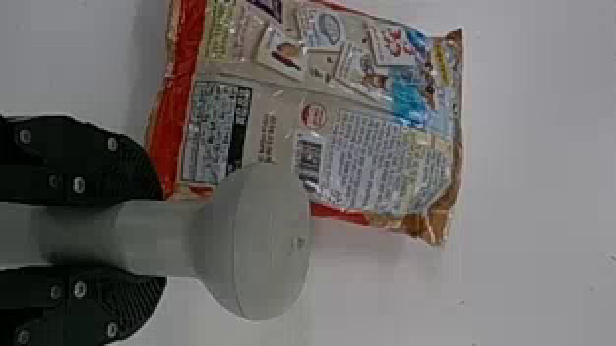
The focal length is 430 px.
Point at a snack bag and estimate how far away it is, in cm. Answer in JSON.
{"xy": [313, 87], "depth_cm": 26.8}
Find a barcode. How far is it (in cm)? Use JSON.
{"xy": [309, 150], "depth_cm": 26.4}
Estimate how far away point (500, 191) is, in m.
0.370
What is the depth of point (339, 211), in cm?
28.2
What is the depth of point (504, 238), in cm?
36.4
